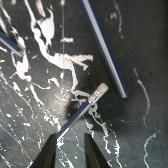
The pencil at (83, 107) sits 0.032 meters from the gripper's fingertips.
